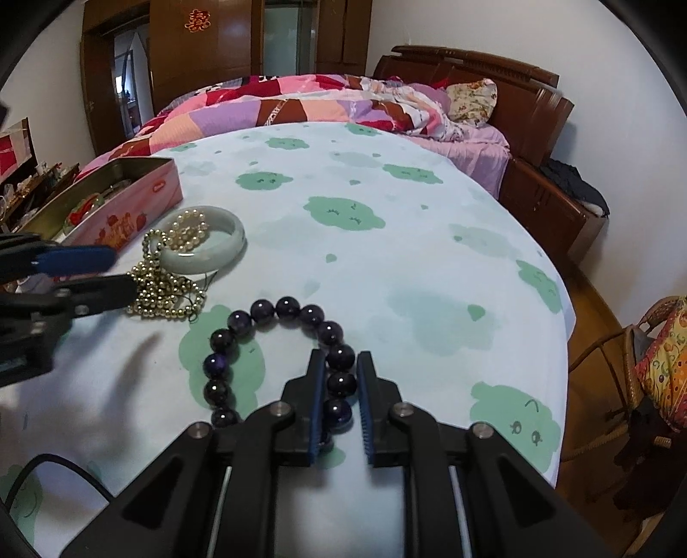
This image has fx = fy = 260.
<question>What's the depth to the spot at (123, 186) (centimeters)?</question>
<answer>Approx. 24.7 centimeters</answer>
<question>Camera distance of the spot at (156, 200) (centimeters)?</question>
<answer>Approx. 20.1 centimeters</answer>
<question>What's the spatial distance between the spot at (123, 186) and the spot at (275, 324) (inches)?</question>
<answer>Approx. 12.6 inches</answer>
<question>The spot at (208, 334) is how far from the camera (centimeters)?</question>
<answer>Approx. 13.3 centimeters</answer>
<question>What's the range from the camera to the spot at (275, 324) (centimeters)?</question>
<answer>Approx. 14.0 centimeters</answer>
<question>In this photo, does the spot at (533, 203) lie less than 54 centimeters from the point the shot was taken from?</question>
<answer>No</answer>
